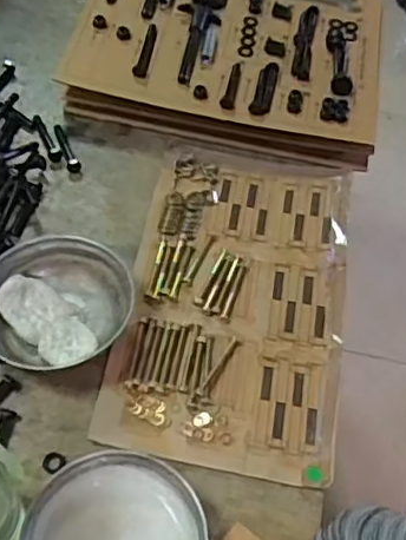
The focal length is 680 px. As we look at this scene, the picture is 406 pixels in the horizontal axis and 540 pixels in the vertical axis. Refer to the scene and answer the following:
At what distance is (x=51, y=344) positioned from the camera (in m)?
0.65

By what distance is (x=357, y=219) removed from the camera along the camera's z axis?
5.808 ft

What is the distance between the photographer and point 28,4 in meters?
1.01

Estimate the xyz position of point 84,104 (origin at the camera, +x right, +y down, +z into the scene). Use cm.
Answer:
(-14.8, -20.7, 85.0)

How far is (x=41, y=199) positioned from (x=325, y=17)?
0.47 metres

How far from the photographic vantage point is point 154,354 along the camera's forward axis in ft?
2.18

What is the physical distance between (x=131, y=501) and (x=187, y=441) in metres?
0.08

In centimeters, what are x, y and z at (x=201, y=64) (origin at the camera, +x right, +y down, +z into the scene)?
(-0.2, -26.5, 87.9)

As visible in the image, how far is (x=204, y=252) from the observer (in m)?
0.74

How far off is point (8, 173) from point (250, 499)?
441 millimetres

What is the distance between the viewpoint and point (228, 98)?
2.707ft

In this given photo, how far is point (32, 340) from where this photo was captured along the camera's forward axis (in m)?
0.66

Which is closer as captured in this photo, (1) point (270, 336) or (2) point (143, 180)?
(1) point (270, 336)

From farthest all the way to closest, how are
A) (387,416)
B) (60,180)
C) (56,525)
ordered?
1. (387,416)
2. (60,180)
3. (56,525)

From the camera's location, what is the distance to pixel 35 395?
64.1 centimetres

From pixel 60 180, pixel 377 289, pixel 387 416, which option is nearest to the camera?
pixel 60 180

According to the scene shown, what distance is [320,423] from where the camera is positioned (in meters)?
0.65

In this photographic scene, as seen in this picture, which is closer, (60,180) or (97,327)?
(97,327)

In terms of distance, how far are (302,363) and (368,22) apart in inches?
21.64

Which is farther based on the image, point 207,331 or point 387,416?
point 387,416

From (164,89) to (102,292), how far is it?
0.29 m

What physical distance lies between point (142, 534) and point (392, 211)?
1.45m

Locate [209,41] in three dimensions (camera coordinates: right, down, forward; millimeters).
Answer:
(8, -299, 893)
